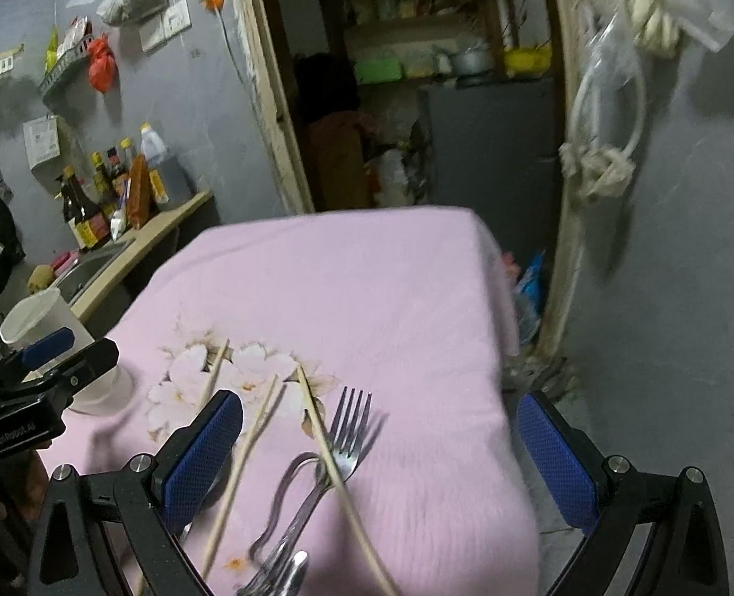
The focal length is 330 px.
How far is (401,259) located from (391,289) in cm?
5.2

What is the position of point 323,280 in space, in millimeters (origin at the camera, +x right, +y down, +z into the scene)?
(-47, -18, 346)

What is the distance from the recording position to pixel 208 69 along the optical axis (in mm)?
567

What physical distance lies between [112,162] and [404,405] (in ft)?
3.42

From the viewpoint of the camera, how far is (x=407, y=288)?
314mm

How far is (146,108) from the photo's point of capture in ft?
2.07

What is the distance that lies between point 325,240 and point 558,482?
37.8 centimetres

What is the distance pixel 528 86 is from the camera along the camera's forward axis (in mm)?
785

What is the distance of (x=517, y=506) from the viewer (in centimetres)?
14.7

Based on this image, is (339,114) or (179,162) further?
(339,114)

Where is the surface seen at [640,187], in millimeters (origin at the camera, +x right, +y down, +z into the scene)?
(595, -243, 493)

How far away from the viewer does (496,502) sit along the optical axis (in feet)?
0.49

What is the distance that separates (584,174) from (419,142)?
1.15 metres

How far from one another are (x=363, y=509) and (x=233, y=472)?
3.62 inches

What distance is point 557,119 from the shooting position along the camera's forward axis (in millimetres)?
622

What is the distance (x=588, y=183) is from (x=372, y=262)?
19.35 inches

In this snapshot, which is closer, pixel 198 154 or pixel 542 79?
pixel 198 154

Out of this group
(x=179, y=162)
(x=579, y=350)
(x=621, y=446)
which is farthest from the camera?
(x=579, y=350)

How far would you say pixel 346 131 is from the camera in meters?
1.47

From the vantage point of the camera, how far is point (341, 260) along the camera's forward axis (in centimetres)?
36.8

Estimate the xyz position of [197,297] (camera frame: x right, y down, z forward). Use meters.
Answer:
(-0.206, -0.001, 0.357)

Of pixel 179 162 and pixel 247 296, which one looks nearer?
pixel 247 296

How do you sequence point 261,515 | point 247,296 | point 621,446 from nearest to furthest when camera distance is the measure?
point 261,515 < point 247,296 < point 621,446
